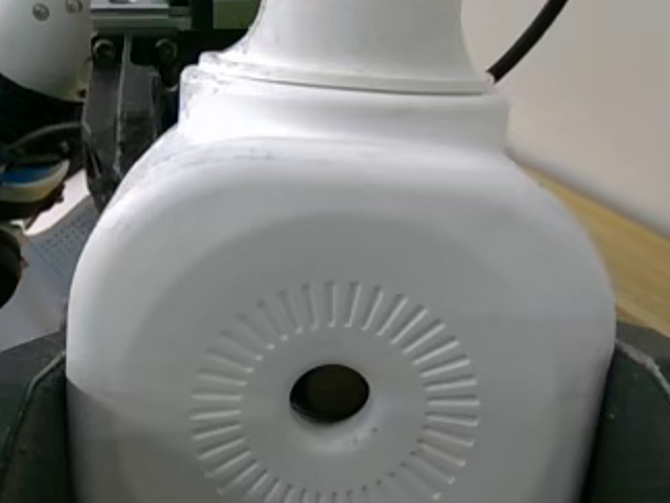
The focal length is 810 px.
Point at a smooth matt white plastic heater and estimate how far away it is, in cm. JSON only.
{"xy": [340, 328], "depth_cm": 8.1}
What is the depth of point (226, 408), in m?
0.083
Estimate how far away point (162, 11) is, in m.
0.191
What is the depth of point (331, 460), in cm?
8.4
